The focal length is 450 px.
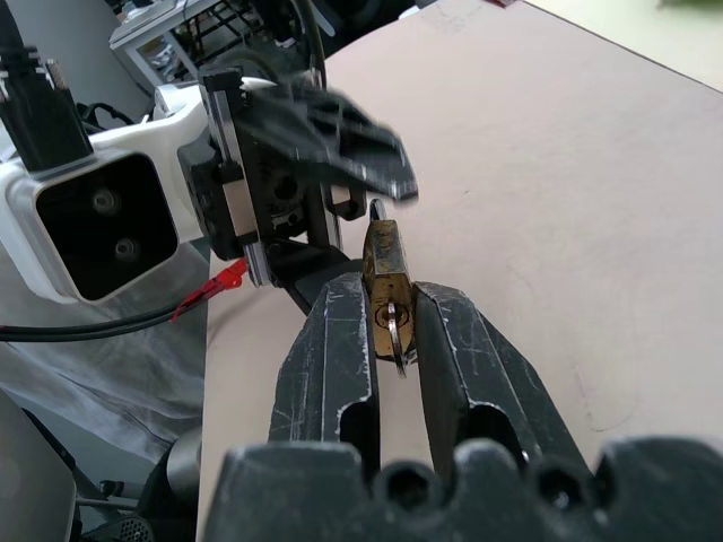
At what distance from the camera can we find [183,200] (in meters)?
0.167

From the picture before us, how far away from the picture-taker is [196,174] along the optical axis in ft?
0.458

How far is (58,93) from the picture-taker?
124mm

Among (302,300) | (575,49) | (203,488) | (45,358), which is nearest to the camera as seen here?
(302,300)

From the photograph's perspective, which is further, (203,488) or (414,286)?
(203,488)

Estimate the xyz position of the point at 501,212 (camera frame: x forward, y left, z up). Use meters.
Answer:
(0.282, -0.092, 0.036)

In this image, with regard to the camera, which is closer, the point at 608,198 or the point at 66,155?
the point at 66,155

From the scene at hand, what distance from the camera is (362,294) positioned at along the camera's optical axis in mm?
87

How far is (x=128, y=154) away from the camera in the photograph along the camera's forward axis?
142 millimetres

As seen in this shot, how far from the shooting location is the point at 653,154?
0.874 ft

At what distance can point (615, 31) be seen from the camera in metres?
0.367

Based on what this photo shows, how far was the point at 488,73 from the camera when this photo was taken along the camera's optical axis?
0.402 meters

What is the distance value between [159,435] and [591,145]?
79.9 centimetres

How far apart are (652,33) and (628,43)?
0.018 meters

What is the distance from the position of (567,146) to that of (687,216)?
9.2cm

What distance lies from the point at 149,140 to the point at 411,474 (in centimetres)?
14.5

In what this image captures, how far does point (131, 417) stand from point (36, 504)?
0.553m

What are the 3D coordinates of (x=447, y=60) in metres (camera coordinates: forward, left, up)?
(0.452, -0.094, 0.212)

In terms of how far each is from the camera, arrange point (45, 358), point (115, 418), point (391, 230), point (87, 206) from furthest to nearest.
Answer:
1. point (115, 418)
2. point (45, 358)
3. point (87, 206)
4. point (391, 230)

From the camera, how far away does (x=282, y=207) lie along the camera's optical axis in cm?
15.5

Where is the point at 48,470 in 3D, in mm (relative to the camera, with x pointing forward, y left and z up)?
(260, 181, -119)

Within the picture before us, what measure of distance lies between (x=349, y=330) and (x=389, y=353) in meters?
0.037
